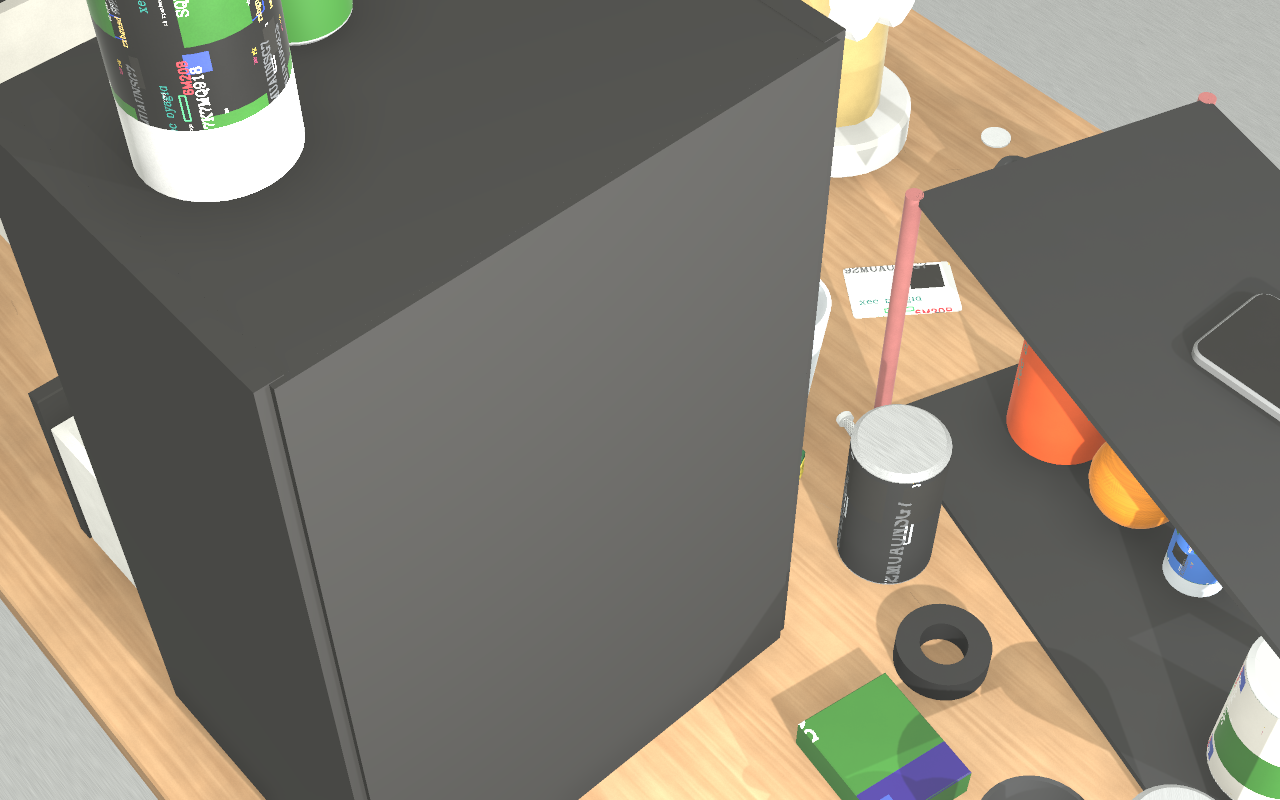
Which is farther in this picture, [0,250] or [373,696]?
[0,250]

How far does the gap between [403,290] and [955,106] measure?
94.2 cm

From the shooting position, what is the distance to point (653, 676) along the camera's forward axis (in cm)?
113.5

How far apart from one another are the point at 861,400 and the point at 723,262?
1.633ft

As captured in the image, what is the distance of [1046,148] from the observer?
156.1 cm

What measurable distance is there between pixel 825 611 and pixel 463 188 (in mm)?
558

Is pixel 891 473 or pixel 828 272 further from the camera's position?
pixel 828 272

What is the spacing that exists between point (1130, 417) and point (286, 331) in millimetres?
544

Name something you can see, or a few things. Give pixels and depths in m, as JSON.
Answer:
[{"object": "box", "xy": [881, 748], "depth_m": 1.161}, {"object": "coin", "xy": [995, 137], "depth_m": 1.567}]

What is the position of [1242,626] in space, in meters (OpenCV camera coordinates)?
(0.406, 0.153, 1.243)

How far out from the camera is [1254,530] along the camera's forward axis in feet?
3.351

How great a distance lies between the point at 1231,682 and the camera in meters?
1.214

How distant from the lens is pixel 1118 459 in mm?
1261

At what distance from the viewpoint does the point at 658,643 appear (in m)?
1.112

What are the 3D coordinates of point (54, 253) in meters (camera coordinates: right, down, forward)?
(-0.267, -0.067, 0.841)

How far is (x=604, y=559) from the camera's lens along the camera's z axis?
3.277 ft

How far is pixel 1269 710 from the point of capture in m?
1.079

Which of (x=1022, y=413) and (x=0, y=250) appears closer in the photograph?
(x=1022, y=413)
